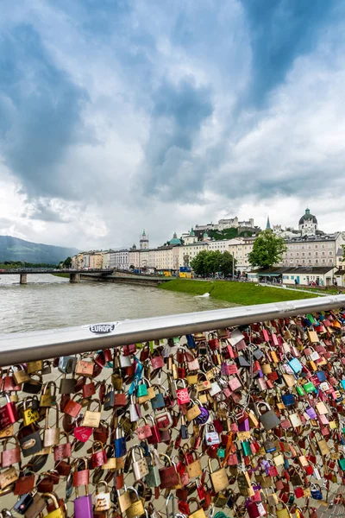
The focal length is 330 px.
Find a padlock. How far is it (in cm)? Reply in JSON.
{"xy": [139, 464], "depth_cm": 72.6}
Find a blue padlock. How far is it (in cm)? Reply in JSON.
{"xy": [120, 444], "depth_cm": 72.4}
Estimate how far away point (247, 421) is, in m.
0.751
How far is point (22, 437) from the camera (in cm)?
71.0
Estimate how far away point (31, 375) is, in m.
0.711
